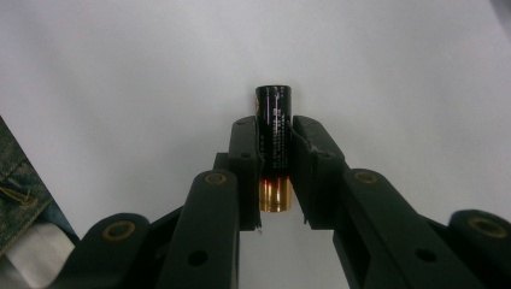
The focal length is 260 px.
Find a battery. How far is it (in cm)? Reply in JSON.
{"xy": [271, 94], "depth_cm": 9.0}
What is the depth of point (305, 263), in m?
0.118
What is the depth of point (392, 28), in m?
0.107
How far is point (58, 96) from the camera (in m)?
0.115
